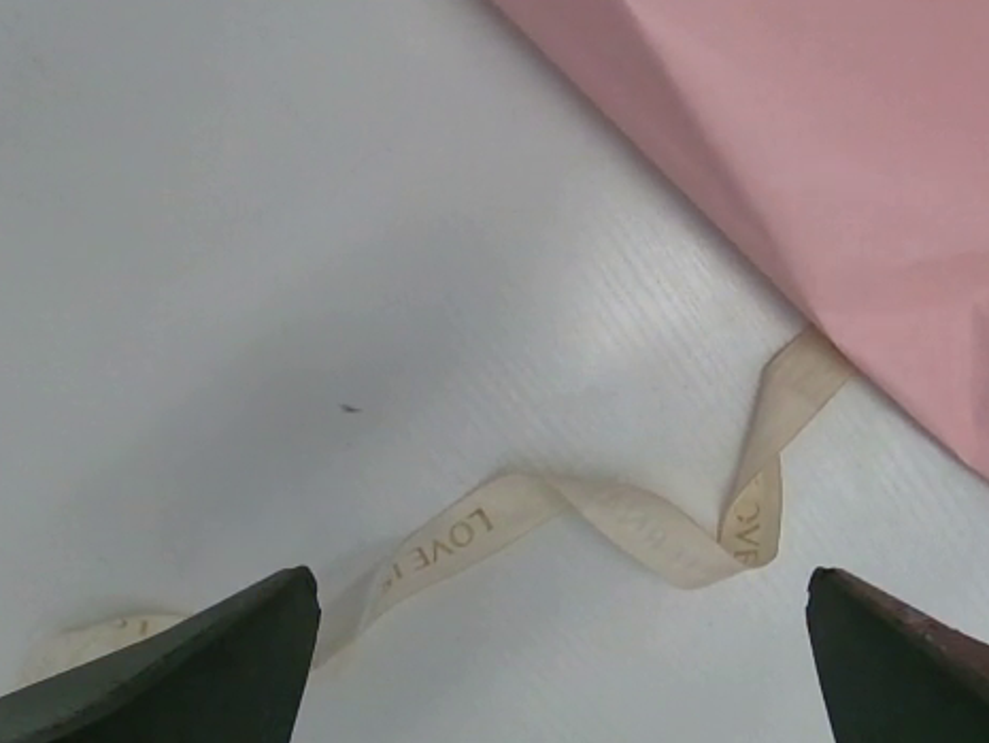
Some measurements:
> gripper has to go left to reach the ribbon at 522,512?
Yes.
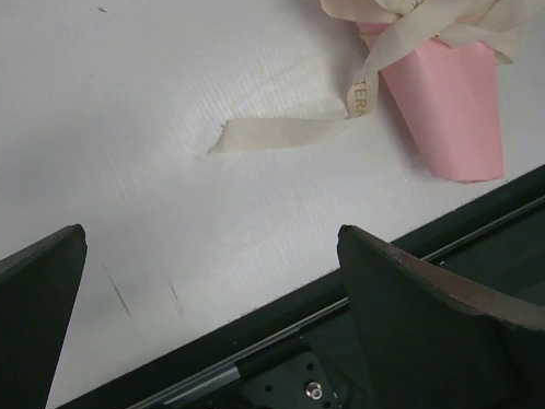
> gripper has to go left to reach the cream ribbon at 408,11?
No.
